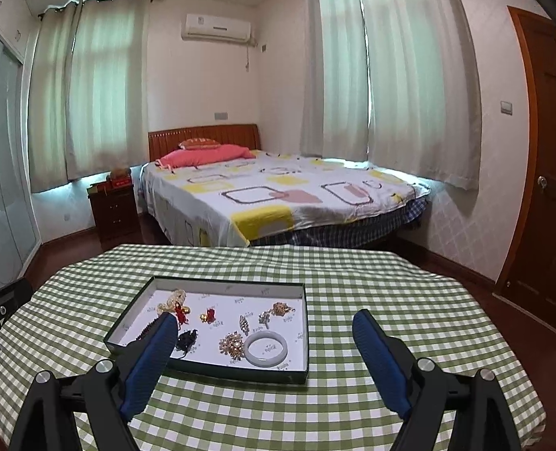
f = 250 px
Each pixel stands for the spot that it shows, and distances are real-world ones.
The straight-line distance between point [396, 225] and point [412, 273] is 2.7 ft.
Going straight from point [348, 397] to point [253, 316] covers 0.8 ft.
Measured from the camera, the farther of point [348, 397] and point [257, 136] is point [257, 136].
